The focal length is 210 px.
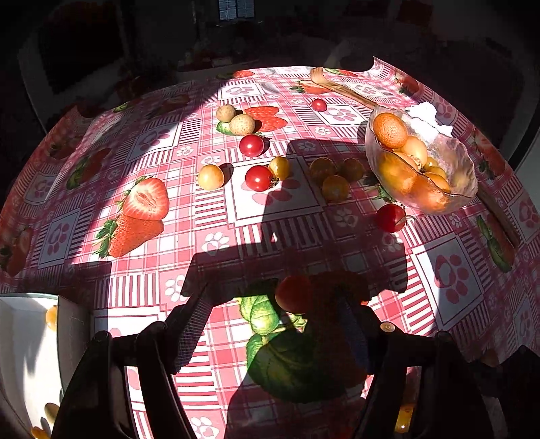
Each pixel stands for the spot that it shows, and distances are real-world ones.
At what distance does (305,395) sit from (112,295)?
0.484 feet

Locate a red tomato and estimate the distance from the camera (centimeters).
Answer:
(292,294), 10.6 centimeters

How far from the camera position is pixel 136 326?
10.8cm

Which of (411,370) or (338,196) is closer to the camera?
(411,370)

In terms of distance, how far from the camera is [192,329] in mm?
77

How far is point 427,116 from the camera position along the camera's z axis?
199 millimetres

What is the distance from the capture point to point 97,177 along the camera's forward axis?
192mm

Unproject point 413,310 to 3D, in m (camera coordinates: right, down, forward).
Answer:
(0.098, 0.055, 0.113)

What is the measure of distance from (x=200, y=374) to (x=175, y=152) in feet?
0.70

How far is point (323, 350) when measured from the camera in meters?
0.10

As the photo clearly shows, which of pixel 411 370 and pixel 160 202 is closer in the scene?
pixel 411 370

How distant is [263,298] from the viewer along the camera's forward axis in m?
0.12

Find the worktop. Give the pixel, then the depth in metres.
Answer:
(216,209), 0.159 metres

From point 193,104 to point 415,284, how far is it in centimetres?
37.2

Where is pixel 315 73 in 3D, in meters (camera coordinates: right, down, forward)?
(0.085, -0.308, 0.317)

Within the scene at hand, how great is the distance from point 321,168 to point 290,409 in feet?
0.56

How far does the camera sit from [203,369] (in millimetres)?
97

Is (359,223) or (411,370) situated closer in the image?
(411,370)

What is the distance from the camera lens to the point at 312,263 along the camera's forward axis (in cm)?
13.4

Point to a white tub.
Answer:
(24, 338)
